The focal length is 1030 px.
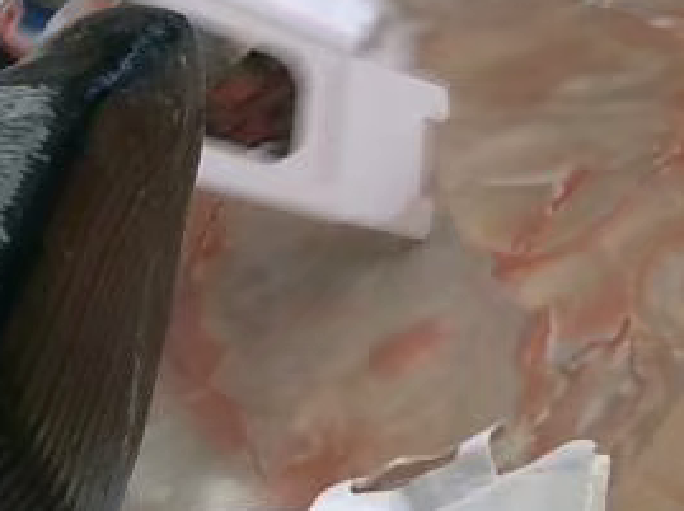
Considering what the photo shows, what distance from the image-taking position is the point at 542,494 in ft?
0.638

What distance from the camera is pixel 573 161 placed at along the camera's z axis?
36.7 centimetres

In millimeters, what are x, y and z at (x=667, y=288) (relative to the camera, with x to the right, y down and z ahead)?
(91, 9, 286)

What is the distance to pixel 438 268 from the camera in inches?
13.20

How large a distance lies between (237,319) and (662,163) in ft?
0.498

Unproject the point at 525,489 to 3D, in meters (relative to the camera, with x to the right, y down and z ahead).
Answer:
(0.035, 0.044, 0.200)

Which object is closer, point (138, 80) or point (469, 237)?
point (138, 80)

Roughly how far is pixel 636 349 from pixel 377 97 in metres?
0.107

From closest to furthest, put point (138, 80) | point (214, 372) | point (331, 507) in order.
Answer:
point (138, 80) → point (331, 507) → point (214, 372)

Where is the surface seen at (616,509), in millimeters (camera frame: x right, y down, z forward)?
(59, 54, 227)

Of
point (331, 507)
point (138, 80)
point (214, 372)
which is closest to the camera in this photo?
point (138, 80)

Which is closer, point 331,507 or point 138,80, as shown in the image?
point 138,80

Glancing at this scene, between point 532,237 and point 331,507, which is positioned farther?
point 532,237

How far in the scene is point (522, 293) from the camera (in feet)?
1.008

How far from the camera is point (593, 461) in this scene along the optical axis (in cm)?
18.8

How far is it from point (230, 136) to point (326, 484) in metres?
0.098

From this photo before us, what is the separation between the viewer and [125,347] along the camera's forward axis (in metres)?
0.079

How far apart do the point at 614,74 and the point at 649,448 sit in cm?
21.9

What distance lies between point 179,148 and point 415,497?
0.150 meters

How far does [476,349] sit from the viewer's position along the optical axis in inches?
11.53

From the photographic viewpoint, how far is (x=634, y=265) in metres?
0.301

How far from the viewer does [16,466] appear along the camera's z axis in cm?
6.6

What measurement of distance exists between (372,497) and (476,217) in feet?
0.470
